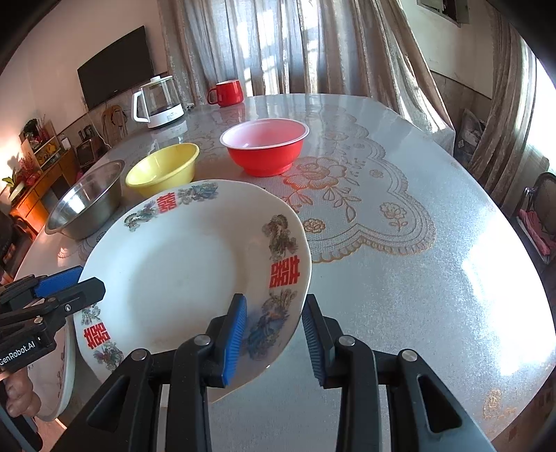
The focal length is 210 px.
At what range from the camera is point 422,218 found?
0.665 feet

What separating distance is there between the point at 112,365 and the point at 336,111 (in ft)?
2.111

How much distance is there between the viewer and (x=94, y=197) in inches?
10.89

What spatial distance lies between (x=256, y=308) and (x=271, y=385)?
5.4cm

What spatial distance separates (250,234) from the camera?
0.174m

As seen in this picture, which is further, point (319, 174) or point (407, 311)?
point (319, 174)

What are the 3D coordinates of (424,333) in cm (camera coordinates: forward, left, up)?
(12.4, -11.8, -7.1)

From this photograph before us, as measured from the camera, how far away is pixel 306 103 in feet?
1.789

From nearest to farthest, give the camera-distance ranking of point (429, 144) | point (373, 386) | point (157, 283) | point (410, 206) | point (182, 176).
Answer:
point (373, 386) < point (157, 283) < point (410, 206) < point (182, 176) < point (429, 144)

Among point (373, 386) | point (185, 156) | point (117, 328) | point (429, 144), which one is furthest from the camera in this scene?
point (429, 144)

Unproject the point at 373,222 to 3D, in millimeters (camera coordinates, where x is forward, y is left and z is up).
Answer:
(204, -104, 21)

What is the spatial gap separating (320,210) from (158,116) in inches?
24.85

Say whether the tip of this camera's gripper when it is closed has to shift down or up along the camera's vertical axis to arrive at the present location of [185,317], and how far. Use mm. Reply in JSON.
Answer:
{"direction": "down", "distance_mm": 20}

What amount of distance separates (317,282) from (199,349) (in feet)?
0.375

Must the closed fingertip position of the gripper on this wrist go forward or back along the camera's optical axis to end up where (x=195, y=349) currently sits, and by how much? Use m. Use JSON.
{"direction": "back", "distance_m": 0.058}

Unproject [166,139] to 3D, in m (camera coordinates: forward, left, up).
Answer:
(0.453, 0.274, 0.264)

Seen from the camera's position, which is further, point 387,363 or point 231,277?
point 231,277

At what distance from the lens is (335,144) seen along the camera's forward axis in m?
0.332

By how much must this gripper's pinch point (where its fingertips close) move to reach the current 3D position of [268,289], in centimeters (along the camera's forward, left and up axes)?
(0.4, 0.4, 0.7)

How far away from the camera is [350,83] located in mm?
1250

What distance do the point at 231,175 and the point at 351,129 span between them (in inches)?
11.01

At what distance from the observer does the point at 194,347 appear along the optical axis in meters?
0.072

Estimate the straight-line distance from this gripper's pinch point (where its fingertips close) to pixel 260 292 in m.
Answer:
0.013

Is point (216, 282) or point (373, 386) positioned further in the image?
point (216, 282)

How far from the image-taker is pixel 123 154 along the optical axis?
0.455 metres

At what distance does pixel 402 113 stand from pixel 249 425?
1834 mm

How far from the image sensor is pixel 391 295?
0.150m
